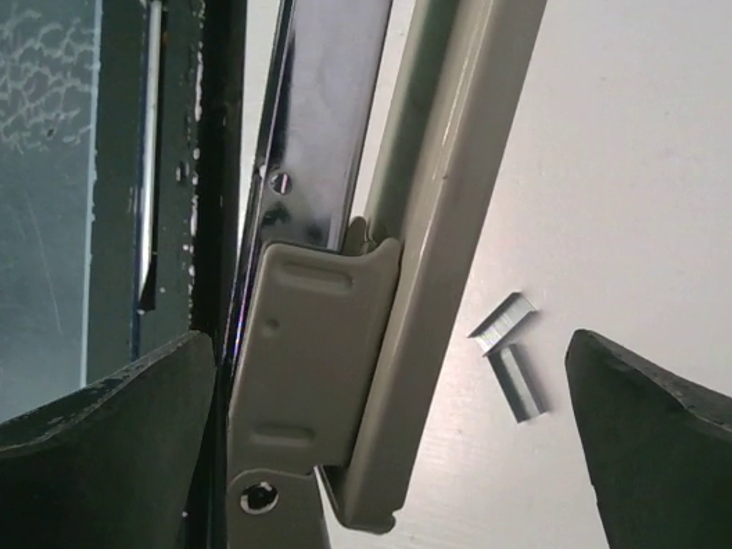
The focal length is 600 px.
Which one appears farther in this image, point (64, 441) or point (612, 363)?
point (612, 363)

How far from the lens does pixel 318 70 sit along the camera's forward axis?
0.285 feet

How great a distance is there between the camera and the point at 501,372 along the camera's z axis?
28.6 cm

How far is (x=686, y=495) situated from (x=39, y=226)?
0.557 m

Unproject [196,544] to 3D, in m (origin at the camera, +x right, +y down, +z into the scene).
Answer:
(-0.115, 0.184, 0.409)

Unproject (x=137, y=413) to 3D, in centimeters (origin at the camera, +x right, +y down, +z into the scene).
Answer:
(-4.0, 2.5, 10.7)

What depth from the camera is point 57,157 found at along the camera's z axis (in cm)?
51.5

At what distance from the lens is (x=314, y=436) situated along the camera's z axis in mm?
101

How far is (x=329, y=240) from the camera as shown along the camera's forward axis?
0.096m

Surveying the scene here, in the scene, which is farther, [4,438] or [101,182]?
[101,182]

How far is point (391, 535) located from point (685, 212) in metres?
0.220

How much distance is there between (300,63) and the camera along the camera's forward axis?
87mm

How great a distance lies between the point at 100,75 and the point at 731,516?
0.519m

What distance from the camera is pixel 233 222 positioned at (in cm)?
39.9

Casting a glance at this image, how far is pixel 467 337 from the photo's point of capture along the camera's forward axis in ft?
0.974

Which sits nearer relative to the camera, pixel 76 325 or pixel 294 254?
pixel 294 254

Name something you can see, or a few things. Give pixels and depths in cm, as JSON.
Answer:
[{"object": "stapler", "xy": [455, 153], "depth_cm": 8.6}]

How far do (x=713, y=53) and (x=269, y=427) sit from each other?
0.243 metres
